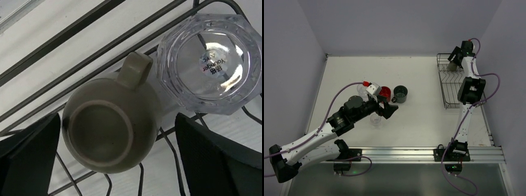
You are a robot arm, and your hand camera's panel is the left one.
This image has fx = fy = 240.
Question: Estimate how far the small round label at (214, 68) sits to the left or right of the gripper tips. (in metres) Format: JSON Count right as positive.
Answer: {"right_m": 0.046}

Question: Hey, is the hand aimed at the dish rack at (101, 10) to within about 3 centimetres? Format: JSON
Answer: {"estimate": false}

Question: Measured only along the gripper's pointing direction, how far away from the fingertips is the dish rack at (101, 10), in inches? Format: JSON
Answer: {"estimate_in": 0.4}

